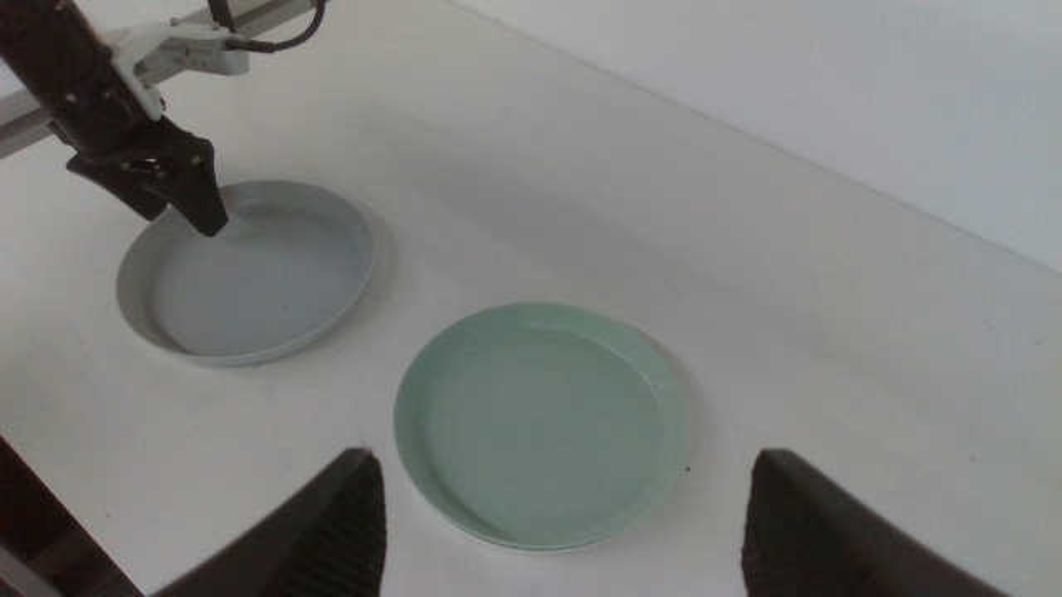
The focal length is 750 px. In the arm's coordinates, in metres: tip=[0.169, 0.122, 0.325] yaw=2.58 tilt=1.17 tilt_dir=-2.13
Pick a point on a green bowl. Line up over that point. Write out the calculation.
Green bowl: at (540, 422)
Where the gripper would land: below the image
Offset right in the image ≈ -0.001 m
Offset up in the image ≈ 0.239 m
Image right, in the arm's axes = (cos(yaw), sin(yaw)) = (cos(2.58), sin(2.58)) = (-0.846, 0.533)
Image up, in the arm's axes = (-sin(yaw), cos(yaw)) = (-0.533, -0.846)
Move = offset right × image right + offset up × image up = -0.001 × (-0.846, 0.533) + 0.239 × (-0.533, -0.846) = (-0.127, -0.203) m
Goal = tip + move = (0.169, 0.122) + (-0.127, -0.203) = (0.042, -0.081) m
Length of the move = √((-0.127)² + (-0.203)²) = 0.239 m
Already lined up (within 0.02 m)? 0.239 ≥ 0.02, so no
